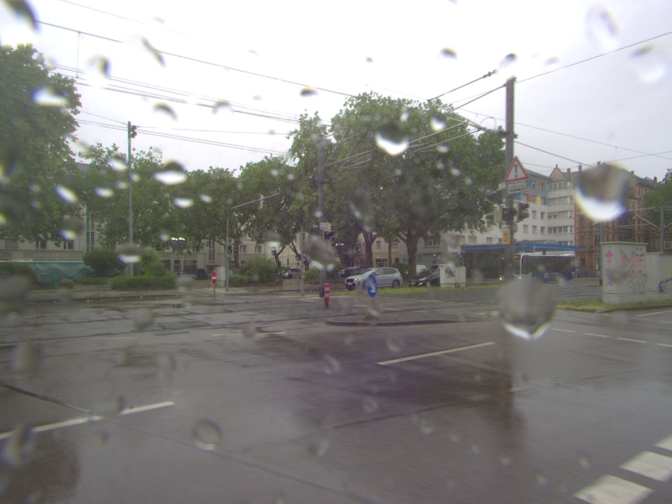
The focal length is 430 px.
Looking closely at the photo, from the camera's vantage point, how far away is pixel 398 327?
32.9 ft

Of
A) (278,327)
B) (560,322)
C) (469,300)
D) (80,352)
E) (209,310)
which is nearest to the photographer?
(80,352)

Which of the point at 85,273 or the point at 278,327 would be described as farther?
the point at 85,273

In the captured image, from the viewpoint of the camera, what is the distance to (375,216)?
143 ft

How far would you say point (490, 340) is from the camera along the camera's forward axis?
862cm

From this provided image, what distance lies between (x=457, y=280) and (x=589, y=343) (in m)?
20.4

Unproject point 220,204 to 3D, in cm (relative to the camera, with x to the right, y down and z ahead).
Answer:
(-1653, -649, 6168)

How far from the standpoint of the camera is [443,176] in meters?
51.9

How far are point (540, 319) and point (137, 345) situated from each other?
1003 cm

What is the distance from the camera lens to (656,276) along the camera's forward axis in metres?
16.1

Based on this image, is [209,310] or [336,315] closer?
[336,315]

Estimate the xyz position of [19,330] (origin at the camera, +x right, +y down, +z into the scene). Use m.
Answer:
(-7.12, 1.71, 9.68)

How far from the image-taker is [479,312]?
12975mm

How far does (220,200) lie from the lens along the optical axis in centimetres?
6321

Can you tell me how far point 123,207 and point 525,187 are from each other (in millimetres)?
51799

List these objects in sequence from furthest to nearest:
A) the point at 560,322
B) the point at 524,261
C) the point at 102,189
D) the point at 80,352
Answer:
1. the point at 102,189
2. the point at 524,261
3. the point at 560,322
4. the point at 80,352

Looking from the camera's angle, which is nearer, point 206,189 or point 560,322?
point 560,322

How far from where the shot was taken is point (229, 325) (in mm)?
10326

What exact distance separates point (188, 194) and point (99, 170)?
1291 cm

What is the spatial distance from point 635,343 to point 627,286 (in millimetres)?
7578

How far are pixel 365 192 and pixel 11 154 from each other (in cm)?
2923

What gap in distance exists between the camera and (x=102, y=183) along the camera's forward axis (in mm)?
54674

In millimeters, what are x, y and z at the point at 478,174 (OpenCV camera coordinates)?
(14068, -7282, 42732)
